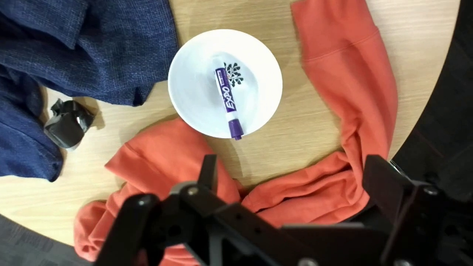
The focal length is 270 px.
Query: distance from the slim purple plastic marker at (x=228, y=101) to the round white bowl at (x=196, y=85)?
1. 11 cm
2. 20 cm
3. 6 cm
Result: 3. 6 cm
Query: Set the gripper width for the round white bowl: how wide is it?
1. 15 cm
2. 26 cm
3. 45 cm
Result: 1. 15 cm
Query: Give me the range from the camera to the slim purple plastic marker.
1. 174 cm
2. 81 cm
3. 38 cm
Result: 3. 38 cm
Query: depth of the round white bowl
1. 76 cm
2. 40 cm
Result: 2. 40 cm
